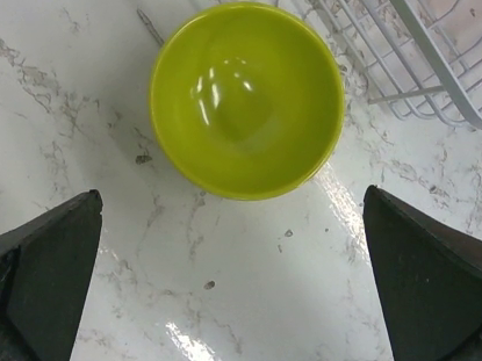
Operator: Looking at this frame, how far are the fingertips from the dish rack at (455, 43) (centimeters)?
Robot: Distance is 27.2cm.
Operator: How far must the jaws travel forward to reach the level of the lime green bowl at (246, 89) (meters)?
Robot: About 0.136m along the axis.
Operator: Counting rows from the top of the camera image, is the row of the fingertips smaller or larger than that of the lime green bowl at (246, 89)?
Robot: The row number is larger for the fingertips.
